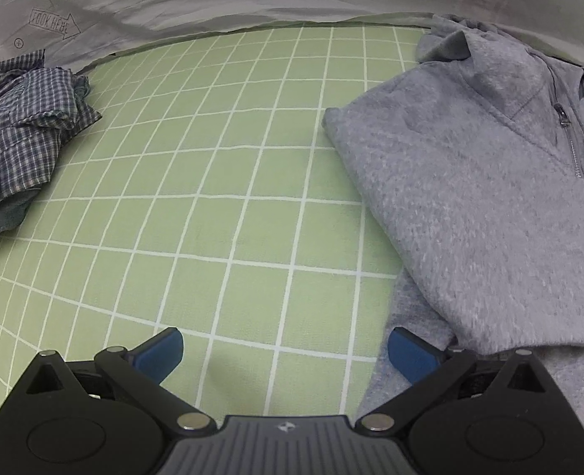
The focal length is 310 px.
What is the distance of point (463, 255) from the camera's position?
0.492 feet

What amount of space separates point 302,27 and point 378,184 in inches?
11.27

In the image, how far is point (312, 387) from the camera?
14.5 cm

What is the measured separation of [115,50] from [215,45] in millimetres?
207

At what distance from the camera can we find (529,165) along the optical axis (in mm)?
179

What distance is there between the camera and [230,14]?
339 mm

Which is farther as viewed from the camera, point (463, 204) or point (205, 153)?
point (205, 153)

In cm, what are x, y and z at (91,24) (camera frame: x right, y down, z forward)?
(-34.4, -38.2, 36.7)

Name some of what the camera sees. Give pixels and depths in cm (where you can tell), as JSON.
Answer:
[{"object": "zipper", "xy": [570, 137]}, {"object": "grey zip hoodie", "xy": [487, 204], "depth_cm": 16.7}, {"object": "green mat", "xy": [211, 187], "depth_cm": 21.8}, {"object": "crumpled blue plaid shirt", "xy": [10, 153]}]

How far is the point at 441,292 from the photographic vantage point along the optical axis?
141 mm

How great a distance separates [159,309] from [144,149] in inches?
6.18

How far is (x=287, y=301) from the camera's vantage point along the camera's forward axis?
170 millimetres

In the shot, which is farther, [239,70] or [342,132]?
[239,70]

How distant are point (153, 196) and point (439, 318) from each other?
0.212 m

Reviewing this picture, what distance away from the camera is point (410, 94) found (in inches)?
8.59

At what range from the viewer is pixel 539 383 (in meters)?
0.062

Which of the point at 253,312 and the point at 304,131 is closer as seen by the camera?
the point at 253,312

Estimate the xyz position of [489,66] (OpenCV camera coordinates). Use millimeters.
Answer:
(156, -138, 184)
